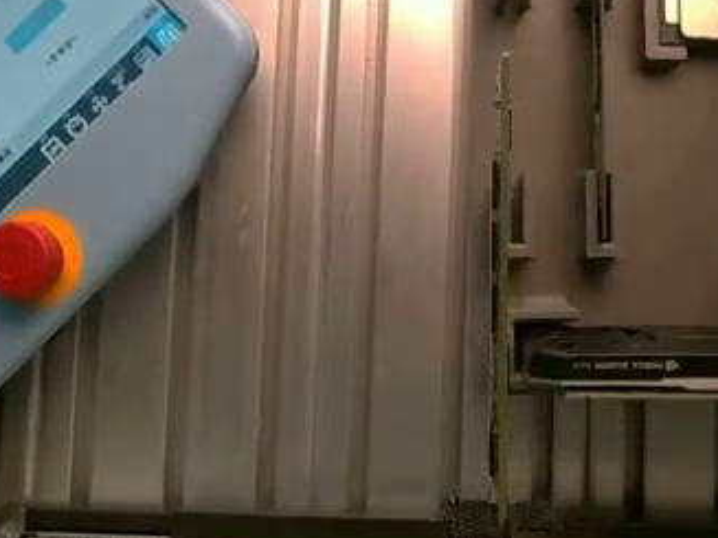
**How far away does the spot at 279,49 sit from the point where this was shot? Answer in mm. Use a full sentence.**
Along the camera's viewing axis, the spot at 279,49 is 389 millimetres out.

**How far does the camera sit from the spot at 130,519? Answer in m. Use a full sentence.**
From the viewpoint of this photo, the spot at 130,519 is 0.387 metres away.

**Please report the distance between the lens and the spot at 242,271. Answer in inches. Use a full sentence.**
The z-distance from the camera to the spot at 242,271 is 15.3 inches.

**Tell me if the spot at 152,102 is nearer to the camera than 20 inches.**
yes

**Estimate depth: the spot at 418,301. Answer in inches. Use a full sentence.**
In this image, the depth of the spot at 418,301 is roughly 14.9 inches.

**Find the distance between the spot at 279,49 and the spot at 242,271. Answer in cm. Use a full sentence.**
The straight-line distance between the spot at 279,49 and the spot at 242,271 is 10.0 centimetres.

